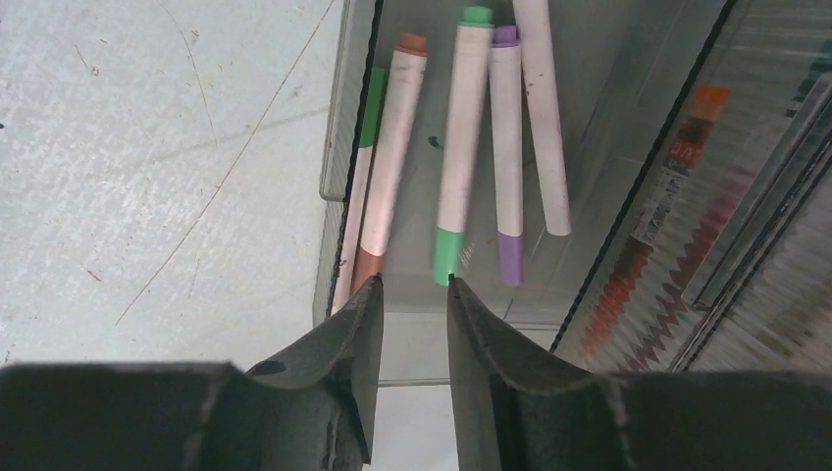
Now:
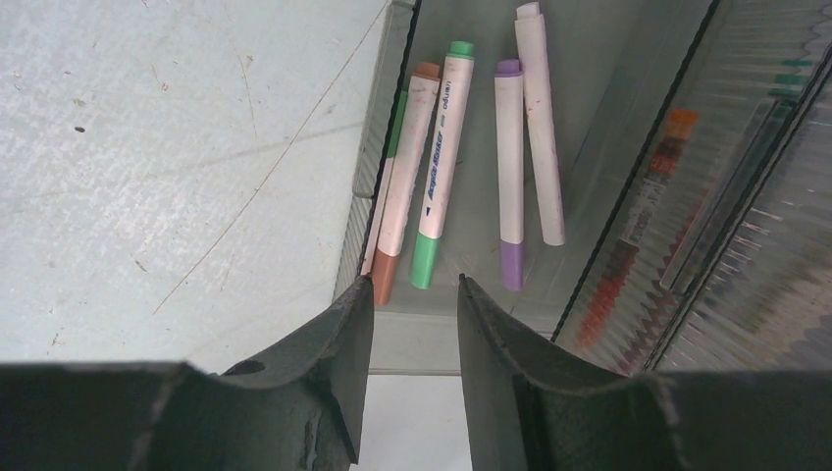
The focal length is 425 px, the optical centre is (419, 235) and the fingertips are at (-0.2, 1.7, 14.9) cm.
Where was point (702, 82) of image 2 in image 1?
[733, 51]
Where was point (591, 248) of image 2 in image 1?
[598, 244]
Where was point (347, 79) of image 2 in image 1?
[314, 55]
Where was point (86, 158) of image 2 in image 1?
[11, 159]
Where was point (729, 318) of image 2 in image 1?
[757, 337]
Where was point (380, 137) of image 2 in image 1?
[350, 123]
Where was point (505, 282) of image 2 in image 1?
[504, 276]
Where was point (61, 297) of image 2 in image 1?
[7, 313]
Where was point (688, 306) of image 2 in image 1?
[711, 320]
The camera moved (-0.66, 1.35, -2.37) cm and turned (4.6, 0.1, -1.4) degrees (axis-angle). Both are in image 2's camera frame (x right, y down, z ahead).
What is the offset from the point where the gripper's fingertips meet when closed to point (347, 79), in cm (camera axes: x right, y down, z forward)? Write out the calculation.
Same point in image 1: (314, 55)
Lens distortion: small
With the camera's turn undone = (314, 55) rotated by (-4.6, -0.1, 1.4) degrees = (320, 92)
Shift in x = 320 - 347 = -27 px
Pixels from centre = 320 - 419 = -99 px
Depth = (focal length · move right - pixels from centre · move ahead) / shift = (425 · (-0.66) - (-99) · (-2.37)) / (-27) = (-280.5 - 234.63) / (-27) = -515.13 / (-27) = 19.1 cm
Right of the camera = (x - centre x) · depth / focal length = (347 - 419) · 19.1 / 425 = -3.2 cm
Down from the camera = (y - centre y) · depth / focal length = (79 - 235) · 19.1 / 425 = -7.0 cm
Offset = (right, down, depth) - fingertips = (-3.2, -7.0, 19.1) - (-0.2, 1.7, 14.9) = (-3.0, -8.7, 4.2) cm
Would the fingertips close on that exact spot? no
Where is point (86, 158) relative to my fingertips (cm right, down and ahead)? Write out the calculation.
Same point in image 1: (11, 159)
Lens distortion: small
With the camera's turn undone = (11, 159) rotated by (-4.6, -0.1, 1.4) degrees = (16, 184)
Shift in x = 16 - 86 = -70 px
Pixels from centre = 16 - 419 = -403 px
Depth = (focal length · move right - pixels from centre · move ahead) / shift = (425 · (-0.66) - (-403) · (-2.37)) / (-70) = (-280.5 - 955.11) / (-70) = -1235.61 / (-70) = 17.7 cm
Right of the camera ≈ -14.1 cm
Down from the camera ≈ -3.3 cm
Offset = (right, down, depth) - fingertips = (-14.1, -3.3, 17.7) - (-0.2, 1.7, 14.9) = (-13.9, -5.0, 2.8) cm
Would the fingertips close on that exact spot? no
